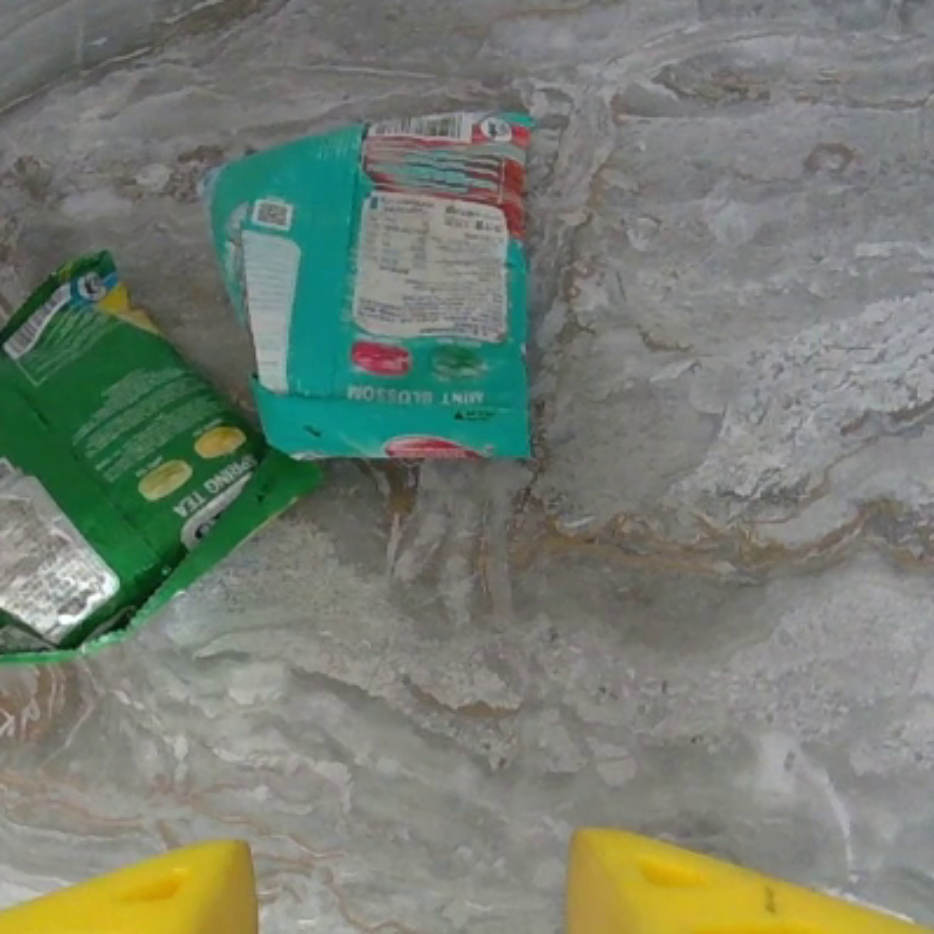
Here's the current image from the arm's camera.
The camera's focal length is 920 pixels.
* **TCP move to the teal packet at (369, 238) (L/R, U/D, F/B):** Left: 1.1 centimeters, up: 3.1 centimeters, forward: 24.3 centimeters.
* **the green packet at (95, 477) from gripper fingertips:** 24.9 centimeters.
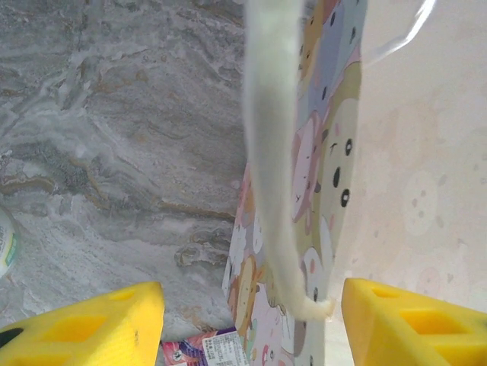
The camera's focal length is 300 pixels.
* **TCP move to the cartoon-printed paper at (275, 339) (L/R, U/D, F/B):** Right: 1.2 centimeters, down: 5.8 centimeters, forward: 2.8 centimeters.
